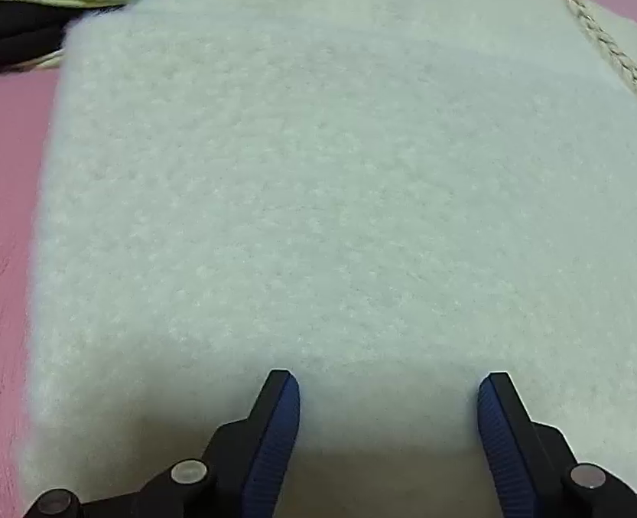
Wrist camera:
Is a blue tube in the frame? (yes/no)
No

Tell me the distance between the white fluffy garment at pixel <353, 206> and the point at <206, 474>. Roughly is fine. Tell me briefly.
Somewhere around 8cm.

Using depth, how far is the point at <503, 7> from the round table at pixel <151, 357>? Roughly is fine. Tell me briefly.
No round table in view, so I can't say.

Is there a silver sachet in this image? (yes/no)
No

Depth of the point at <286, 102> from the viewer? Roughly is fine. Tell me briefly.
That's 14cm.

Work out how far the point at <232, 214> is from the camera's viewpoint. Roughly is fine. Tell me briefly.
It's about 13cm away.

